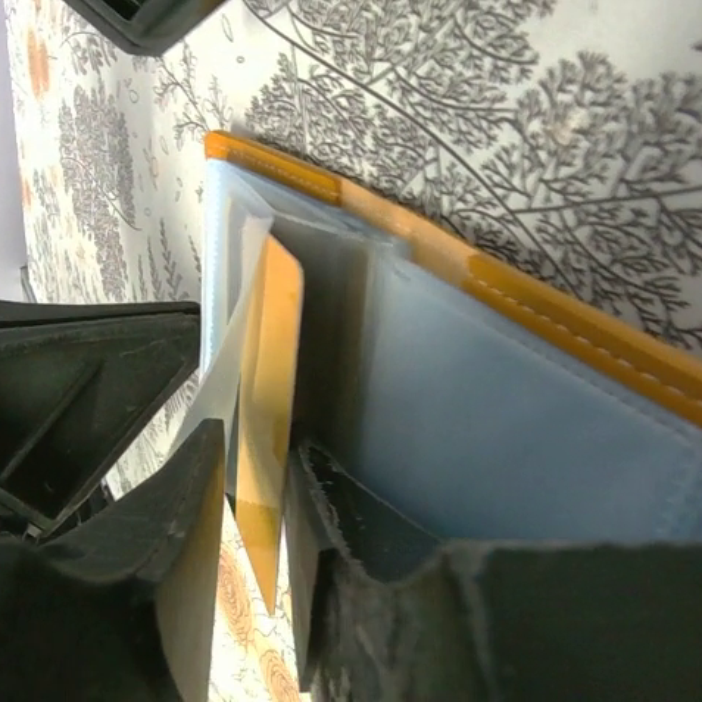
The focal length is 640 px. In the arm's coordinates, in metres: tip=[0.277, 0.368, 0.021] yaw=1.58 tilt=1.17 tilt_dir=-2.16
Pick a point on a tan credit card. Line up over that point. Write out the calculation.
Tan credit card: pixel (275, 293)
Where the gripper would land: (254, 434)
Offset right in the image ≈ 0.010 m
Offset up in the image ≈ 0.036 m
Image right, in the arm's axes = (cos(yaw), sin(yaw)) = (cos(1.58), sin(1.58)) = (-0.009, 1.000)
Image up, in the arm's axes = (-sin(yaw), cos(yaw)) = (-1.000, -0.009)
Move = offset right × image right + offset up × image up = 0.010 × (-0.009, 1.000) + 0.036 × (-1.000, -0.009) = (-0.036, 0.010) m
New position = tip + move = (0.277, 0.368) + (-0.036, 0.010) = (0.241, 0.378) m
Distance to move = √((-0.036)² + 0.010²) = 0.037 m
Lined up to begin with (within 0.02 m)? 0.037 ≥ 0.02, so no
